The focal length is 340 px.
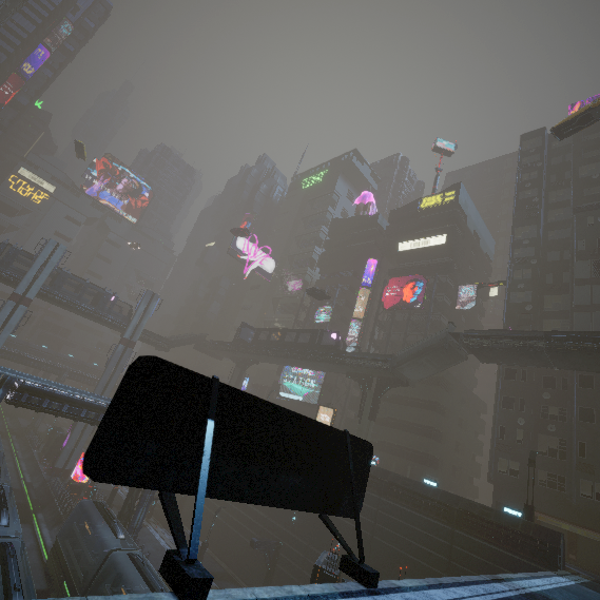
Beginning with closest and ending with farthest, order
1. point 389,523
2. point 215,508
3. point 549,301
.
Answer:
point 389,523 → point 549,301 → point 215,508

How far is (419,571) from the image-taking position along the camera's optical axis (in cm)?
2473

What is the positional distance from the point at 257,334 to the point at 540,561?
39020 millimetres

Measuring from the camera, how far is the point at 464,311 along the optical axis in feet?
168

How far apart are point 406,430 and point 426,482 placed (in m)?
13.6

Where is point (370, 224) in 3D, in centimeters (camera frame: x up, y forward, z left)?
(1423, 6311, -1314)

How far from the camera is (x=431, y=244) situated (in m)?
50.9

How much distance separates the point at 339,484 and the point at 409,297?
41006mm

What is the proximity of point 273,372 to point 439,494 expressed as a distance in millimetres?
45315

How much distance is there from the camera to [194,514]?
17.1 feet

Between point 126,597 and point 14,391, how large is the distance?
86.5ft

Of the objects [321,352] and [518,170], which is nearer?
[321,352]

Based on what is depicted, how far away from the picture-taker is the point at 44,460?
151 ft

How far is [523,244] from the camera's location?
41092 mm

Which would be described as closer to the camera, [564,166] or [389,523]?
[389,523]

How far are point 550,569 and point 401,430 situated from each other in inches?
810

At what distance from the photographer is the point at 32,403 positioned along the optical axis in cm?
2375

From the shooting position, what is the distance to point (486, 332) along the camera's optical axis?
98.4ft

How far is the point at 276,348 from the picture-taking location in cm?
4726

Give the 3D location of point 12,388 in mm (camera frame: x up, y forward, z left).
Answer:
(-6474, 24394, 21109)

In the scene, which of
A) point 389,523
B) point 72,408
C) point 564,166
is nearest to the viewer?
point 72,408

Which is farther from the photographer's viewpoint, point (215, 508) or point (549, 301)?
point (215, 508)

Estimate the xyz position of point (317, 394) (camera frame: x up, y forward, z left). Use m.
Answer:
(-14.45, 51.87, -2.68)
